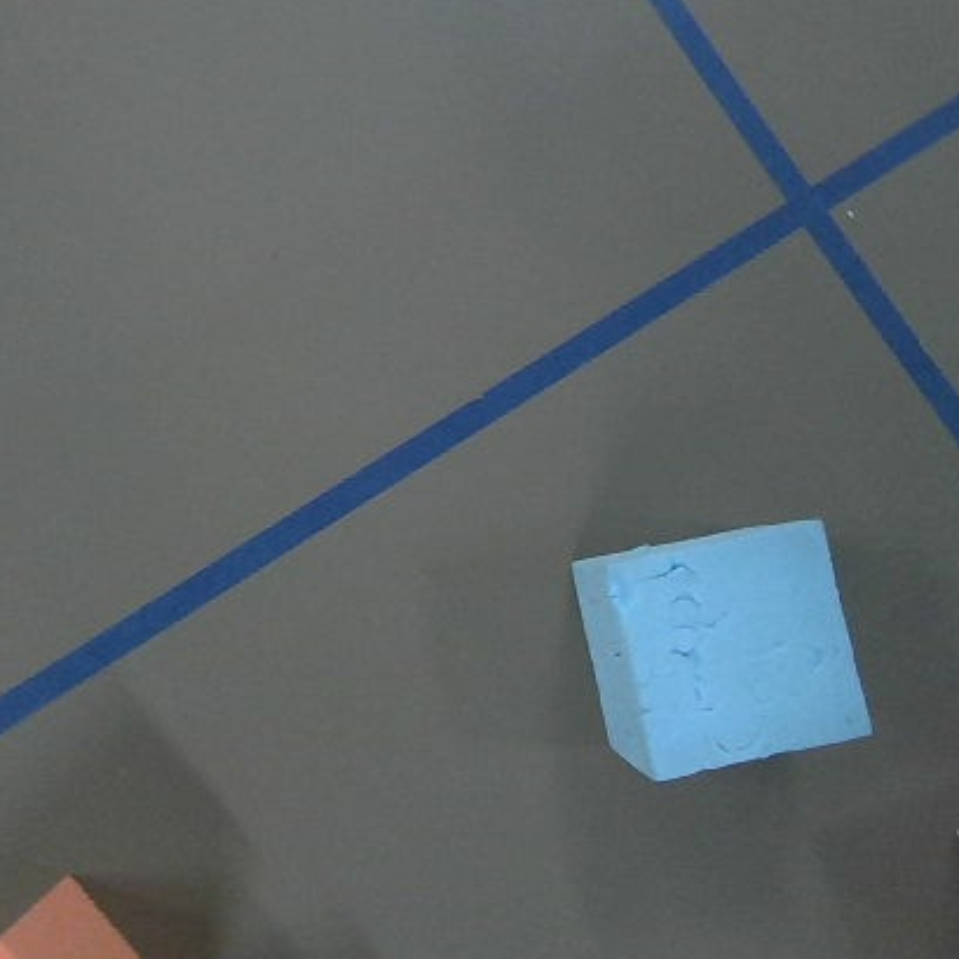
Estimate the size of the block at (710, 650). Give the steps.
Actual size ≈ 7.2 cm
Endpoints: (597, 676), (844, 621)
Size in pixels = √((844 − 597)² + (676 − 621)²) = 253 px
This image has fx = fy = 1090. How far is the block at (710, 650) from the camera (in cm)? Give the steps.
Distance = focal length × actual size / size in pixels = 1090 × 7.2 / 253 = 31.0 cm
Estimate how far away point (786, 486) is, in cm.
35.7
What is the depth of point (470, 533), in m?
0.350
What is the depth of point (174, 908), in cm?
32.9
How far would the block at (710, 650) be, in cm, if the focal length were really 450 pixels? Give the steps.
Distance = focal length × actual size / size in pixels = 450 × 7.2 / 253 = 12.8 cm
